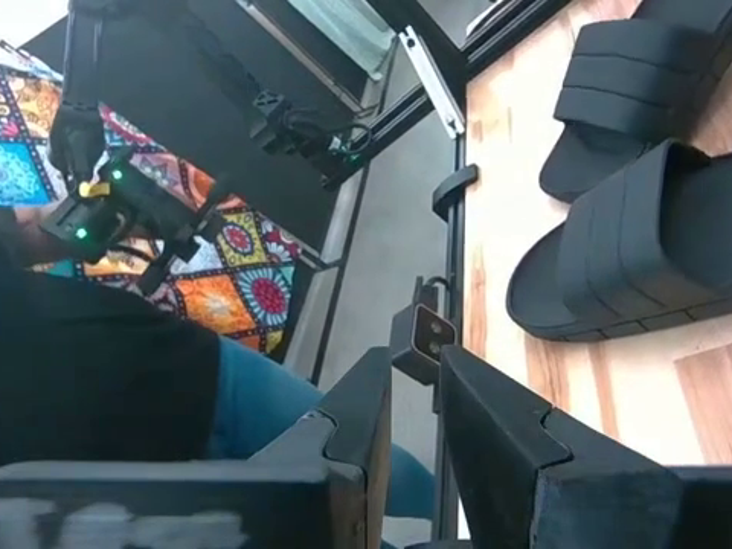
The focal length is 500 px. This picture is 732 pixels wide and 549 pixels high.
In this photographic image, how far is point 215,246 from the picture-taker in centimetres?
228.0

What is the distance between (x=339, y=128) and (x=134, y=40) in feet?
7.195

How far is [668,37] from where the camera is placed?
11.65 inches

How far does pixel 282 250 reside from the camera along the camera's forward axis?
8.461ft

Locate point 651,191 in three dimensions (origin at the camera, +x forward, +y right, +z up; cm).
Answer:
(25.4, 14.8, 4.3)

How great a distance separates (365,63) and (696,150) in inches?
142.60

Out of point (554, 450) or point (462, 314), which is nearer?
point (554, 450)

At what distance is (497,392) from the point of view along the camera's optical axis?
0.262 ft

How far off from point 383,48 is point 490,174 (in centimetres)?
337.6

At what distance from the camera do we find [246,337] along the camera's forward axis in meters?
2.177

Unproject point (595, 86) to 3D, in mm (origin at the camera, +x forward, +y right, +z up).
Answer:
(330, 154, 126)

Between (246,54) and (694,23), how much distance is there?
3.116 metres

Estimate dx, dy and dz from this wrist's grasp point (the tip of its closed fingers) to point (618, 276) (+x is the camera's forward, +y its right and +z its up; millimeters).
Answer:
(142, 118, 18)

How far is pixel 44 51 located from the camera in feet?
6.880

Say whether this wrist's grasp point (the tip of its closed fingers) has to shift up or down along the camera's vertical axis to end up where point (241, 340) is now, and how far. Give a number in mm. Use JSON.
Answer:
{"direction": "down", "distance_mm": 269}

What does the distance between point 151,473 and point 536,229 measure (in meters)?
0.397

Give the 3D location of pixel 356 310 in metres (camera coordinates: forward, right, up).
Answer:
(2.203, -0.044, -0.159)

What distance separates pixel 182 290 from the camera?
205.8 cm

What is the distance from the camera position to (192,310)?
2.059 metres

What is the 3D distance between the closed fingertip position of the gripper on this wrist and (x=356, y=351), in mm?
1931

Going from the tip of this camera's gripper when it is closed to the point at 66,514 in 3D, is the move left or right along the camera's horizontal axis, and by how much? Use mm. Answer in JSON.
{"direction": "left", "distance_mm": 33}

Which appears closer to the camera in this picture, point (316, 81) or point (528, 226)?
point (528, 226)

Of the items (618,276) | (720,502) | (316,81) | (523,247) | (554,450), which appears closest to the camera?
(720,502)

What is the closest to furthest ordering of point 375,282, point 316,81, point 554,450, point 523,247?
point 554,450 → point 523,247 → point 375,282 → point 316,81

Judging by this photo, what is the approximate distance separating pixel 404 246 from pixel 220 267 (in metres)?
0.837

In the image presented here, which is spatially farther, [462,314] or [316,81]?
[316,81]

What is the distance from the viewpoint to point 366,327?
205.1 cm
